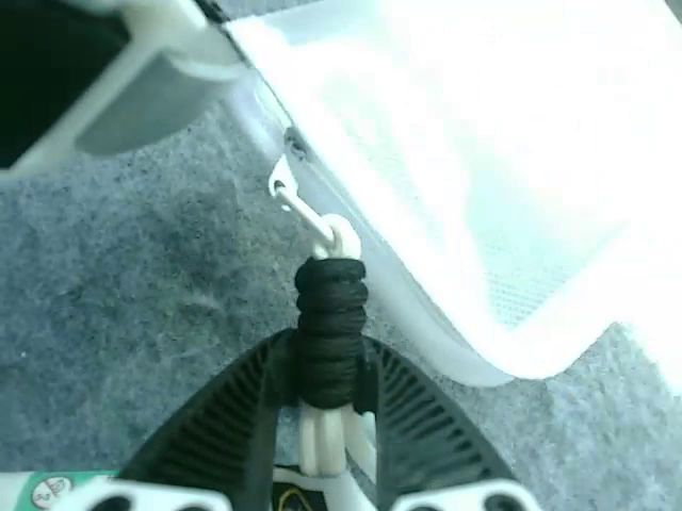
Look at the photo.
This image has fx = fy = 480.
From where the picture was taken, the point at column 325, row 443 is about 11.2 cm away.
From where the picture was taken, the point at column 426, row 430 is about 9.1 cm away.
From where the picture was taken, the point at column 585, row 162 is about 20.7 cm away.
